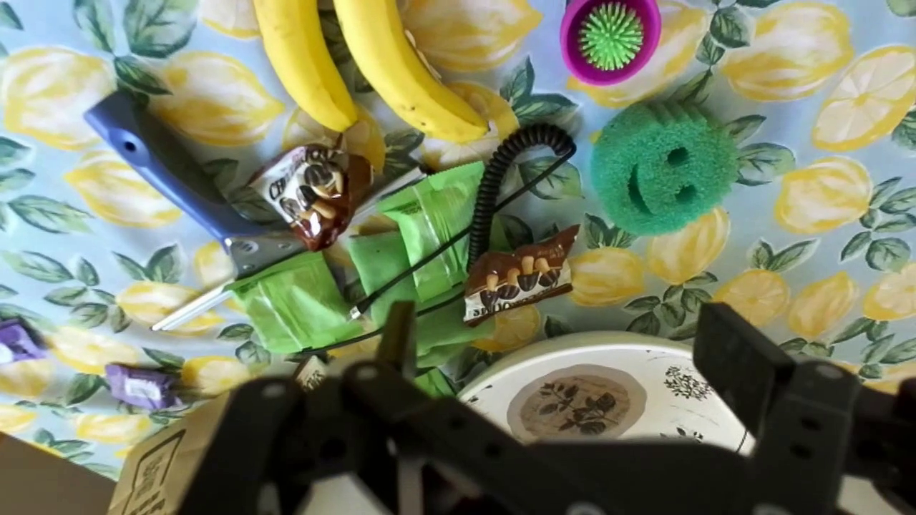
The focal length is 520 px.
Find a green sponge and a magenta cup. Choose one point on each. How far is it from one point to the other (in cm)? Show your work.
Green sponge: pixel (666, 151), depth ≈ 35.7 cm
Magenta cup: pixel (592, 76), depth ≈ 33.1 cm
Offset in the image plane ≈ 7.1 cm
Depth offset = 35.7 - 33.1 = 2.6 cm
Straight-line distance = √(offset in the image plane² + depth offset²) = √(7.1² + 2.6²) = 7.6 cm
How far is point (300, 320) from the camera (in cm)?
44.5
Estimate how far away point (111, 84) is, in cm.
35.5
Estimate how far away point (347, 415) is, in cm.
11.2
